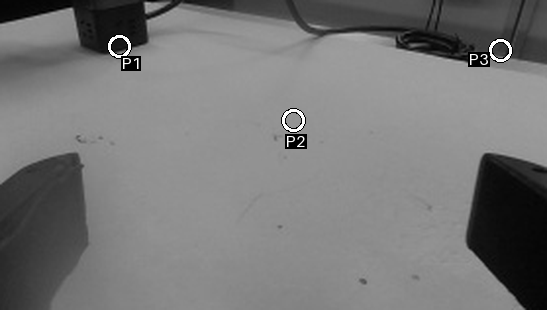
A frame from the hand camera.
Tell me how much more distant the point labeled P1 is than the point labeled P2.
Approx. 5.0 inches

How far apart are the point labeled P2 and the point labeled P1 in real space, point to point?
Approx. 9.2 inches

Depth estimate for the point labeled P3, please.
Approx. 53.9 inches

